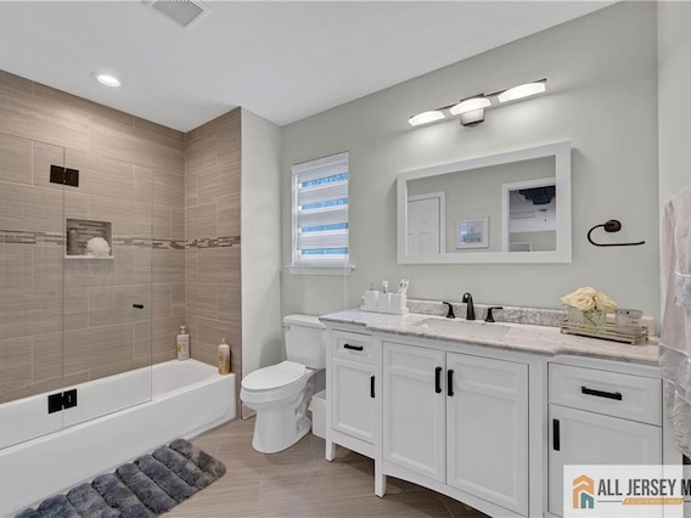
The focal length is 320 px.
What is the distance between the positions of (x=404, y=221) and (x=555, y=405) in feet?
4.47

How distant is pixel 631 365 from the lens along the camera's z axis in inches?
50.8

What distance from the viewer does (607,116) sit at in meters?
1.72

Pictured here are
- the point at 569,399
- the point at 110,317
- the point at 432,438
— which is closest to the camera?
the point at 569,399

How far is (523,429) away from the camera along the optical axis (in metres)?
1.44

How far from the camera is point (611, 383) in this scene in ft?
4.32

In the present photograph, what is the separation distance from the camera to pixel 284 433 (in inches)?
89.3

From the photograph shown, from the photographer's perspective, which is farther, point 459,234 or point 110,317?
point 110,317

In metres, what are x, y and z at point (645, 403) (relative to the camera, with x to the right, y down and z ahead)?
(1.12, 0.54, 1.26)

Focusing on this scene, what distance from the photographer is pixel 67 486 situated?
1.77 m

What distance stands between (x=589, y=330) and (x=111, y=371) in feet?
10.7

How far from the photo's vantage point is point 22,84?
83.6 inches

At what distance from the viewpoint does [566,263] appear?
1814 mm

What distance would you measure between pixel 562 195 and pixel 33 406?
3593mm

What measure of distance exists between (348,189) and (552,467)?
2.08m

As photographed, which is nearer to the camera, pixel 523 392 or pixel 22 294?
pixel 523 392

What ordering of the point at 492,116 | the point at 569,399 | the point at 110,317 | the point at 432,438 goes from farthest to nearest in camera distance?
the point at 110,317
the point at 492,116
the point at 432,438
the point at 569,399

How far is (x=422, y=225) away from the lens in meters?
2.29

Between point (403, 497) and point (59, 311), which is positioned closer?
point (403, 497)

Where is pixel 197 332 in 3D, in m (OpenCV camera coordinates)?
(-1.42, 0.70, 3.01)

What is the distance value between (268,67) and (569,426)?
8.49 feet

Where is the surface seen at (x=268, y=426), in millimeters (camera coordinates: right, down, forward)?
(-545, 1167, 2227)

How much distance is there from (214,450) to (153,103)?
2733 mm
